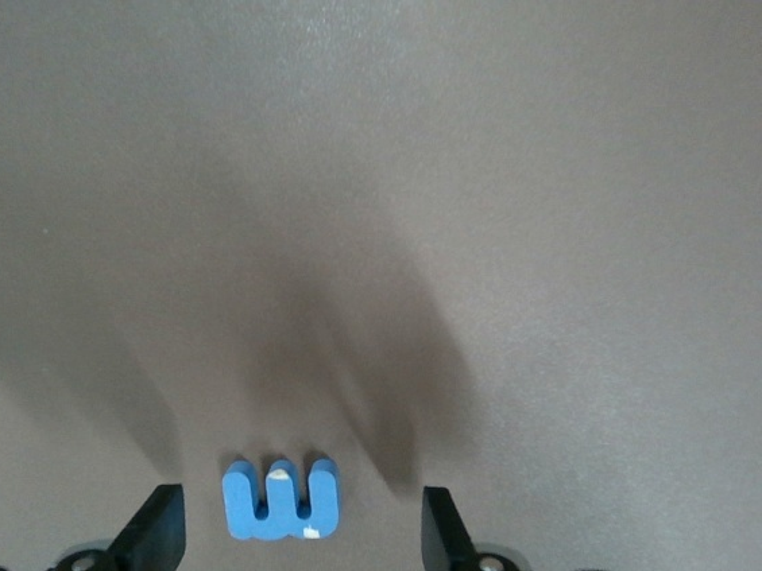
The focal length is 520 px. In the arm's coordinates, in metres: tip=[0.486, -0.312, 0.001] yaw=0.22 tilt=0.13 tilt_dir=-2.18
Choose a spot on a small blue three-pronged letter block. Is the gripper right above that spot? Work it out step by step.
Small blue three-pronged letter block: pixel (283, 497)
Going straight down, the gripper lands at: (302, 524)
Offset right in the image ≈ -0.005 m
Offset up in the image ≈ 0.008 m
Image right, in the arm's axes = (cos(yaw), sin(yaw)) = (cos(0.22), sin(0.22)) = (0.976, 0.218)
Image up, in the arm's axes = (-sin(yaw), cos(yaw)) = (-0.218, 0.976)
Move = offset right × image right + offset up × image up = -0.005 × (0.976, 0.218) + 0.008 × (-0.218, 0.976) = (-0.007, 0.007) m
Goal = tip + move = (0.486, -0.312) + (-0.007, 0.007) = (0.479, -0.305) m
Length of the move = √((-0.007)² + 0.007²) = 0.010 m
Lined up (within 0.02 m)? 0.010 < 0.02, so yes
